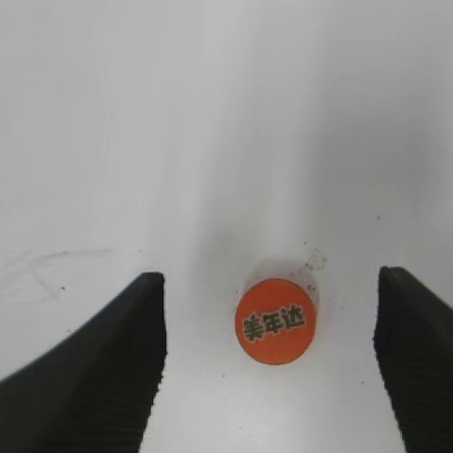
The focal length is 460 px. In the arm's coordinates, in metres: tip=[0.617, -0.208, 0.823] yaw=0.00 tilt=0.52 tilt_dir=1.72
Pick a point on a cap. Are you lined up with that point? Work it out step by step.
Cap: at (272, 322)
Where the gripper would land: (278, 294)
Error right in the picture: about -0.002 m
Error up in the picture: about -0.009 m
Picture right, in the arm's axes = (cos(yaw), sin(yaw)) = (cos(0.00), sin(0.00)) = (1.000, 0.000)
Picture up, in the arm's axes = (-sin(yaw), cos(yaw)) = (0.000, 1.000)
Move = error right * picture right + error up * picture up = -0.002 * (1.000, 0.000) + (-0.009) * (0.000, 1.000) = (-0.002, -0.009) m
Target = tip + move = (0.617, -0.208) + (-0.002, -0.009) = (0.615, -0.217) m
Length of the move = sqrt((-0.002)^2 + (-0.009)^2) = 0.009 m
Lined up (within 0.02 m)? 0.009 < 0.02, so yes
